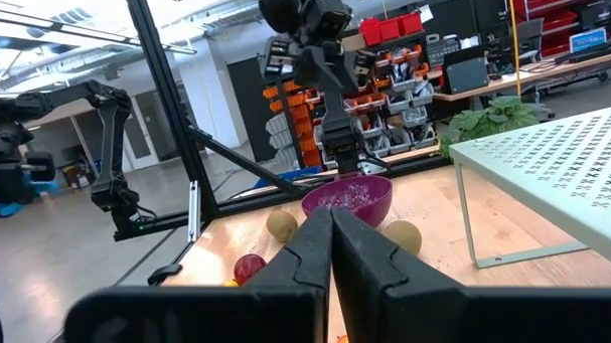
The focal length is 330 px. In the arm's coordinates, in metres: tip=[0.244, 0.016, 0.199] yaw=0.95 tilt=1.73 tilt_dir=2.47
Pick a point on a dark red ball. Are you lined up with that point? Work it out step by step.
Dark red ball: pixel (250, 263)
Going straight down, the gripper lands: below the image
Gap right in the image: about -0.121 m
Gap up in the image: about 0.320 m
Image right, in the arm's axes = (cos(yaw), sin(yaw)) = (cos(0.95), sin(0.95)) = (0.582, 0.813)
Image up, in the arm's axes = (-sin(yaw), cos(yaw)) = (-0.813, 0.582)
Move = gap right * image right + gap up * image up = -0.121 * (0.582, 0.813) + 0.320 * (-0.813, 0.582) = (-0.331, 0.088) m
Target = tip + move = (0.244, 0.016) + (-0.331, 0.088) = (-0.087, 0.104) m
Length of the move = sqrt((-0.331)^2 + 0.088^2) = 0.342 m
Lined up (within 0.02 m)? 0.342 >= 0.02, so no
